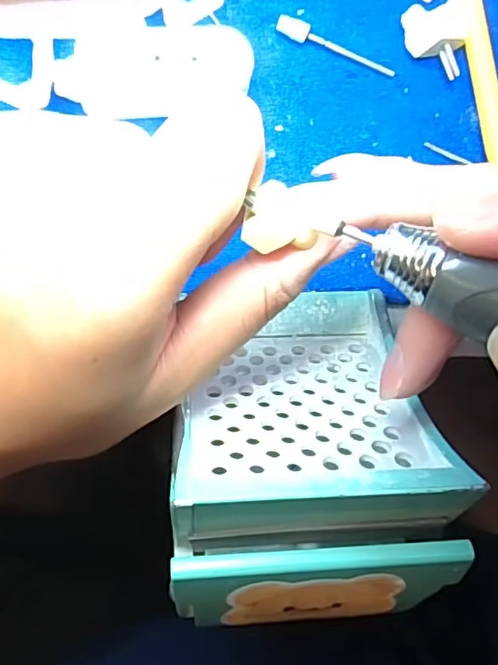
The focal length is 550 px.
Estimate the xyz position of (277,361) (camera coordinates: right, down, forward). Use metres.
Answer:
(0.009, 0.010, 0.186)

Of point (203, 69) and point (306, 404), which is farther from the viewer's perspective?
point (203, 69)

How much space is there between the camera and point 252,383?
176mm

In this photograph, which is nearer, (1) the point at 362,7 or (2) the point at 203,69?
(2) the point at 203,69

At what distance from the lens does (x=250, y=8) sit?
210 mm

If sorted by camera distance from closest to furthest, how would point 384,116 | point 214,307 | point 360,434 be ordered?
point 214,307, point 360,434, point 384,116

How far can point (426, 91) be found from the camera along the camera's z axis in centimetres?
21.3

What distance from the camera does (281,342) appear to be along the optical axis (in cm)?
19.4

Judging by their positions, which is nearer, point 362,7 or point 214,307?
point 214,307

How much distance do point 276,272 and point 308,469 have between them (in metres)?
0.054

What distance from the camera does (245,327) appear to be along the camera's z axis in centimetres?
13.5

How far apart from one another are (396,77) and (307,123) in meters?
0.041

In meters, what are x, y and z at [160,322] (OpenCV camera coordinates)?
(-0.018, -0.002, 0.113)

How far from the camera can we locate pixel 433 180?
0.136 meters

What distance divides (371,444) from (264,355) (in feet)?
0.158

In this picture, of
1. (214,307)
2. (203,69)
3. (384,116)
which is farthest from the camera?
(384,116)

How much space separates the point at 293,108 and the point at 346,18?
1.76 inches

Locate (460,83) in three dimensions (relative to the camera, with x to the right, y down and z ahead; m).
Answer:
(0.083, -0.097, 0.213)

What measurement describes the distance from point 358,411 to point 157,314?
82mm

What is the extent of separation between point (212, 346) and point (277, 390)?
0.147ft

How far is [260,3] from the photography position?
0.211 m

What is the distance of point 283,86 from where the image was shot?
0.684 feet

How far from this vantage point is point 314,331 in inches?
7.78
